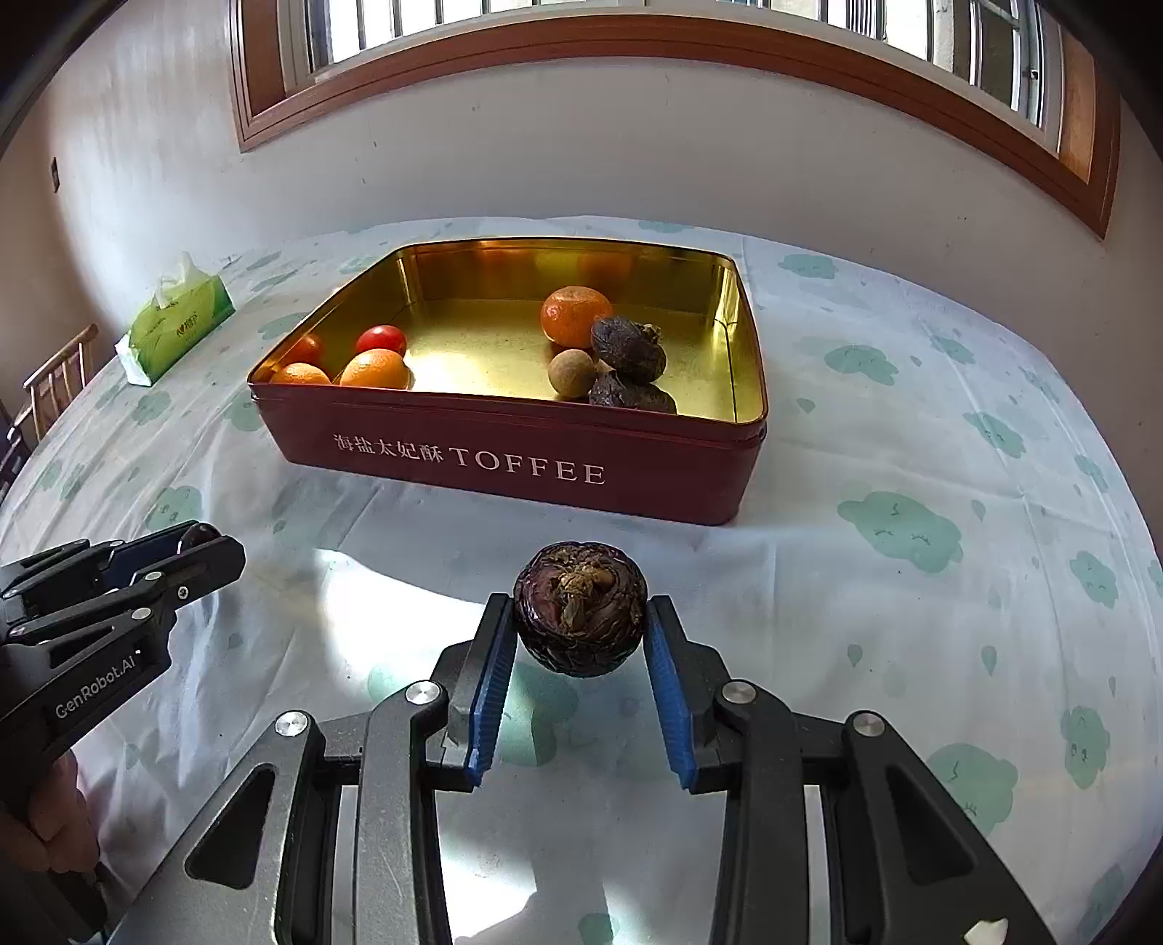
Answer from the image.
<question>If I'm facing the camera, should I look to my left or right of the wrinkled dark brown fruit at 579,598 to find the tomato at 385,336?
A: right
B: left</question>
<answer>A</answer>
<question>If the camera were centred on the tomato at 385,336 and should pan to centre the wrinkled dark brown fruit at 579,598, which pan direction would be an error, left or right?
A: left
B: right</question>
<answer>A</answer>
<question>Scanning this photo from top to bottom, which of the tomato at 385,336 or the wrinkled dark brown fruit at 579,598 do you reach last?
A: the wrinkled dark brown fruit
B: the tomato</question>
<answer>A</answer>
<question>If the camera focused exactly on the tomato at 385,336, would the wrinkled dark brown fruit at 579,598 be blurred because it lies behind the focus or in front of the focus?
A: in front of the focus
B: behind the focus</question>
<answer>A</answer>
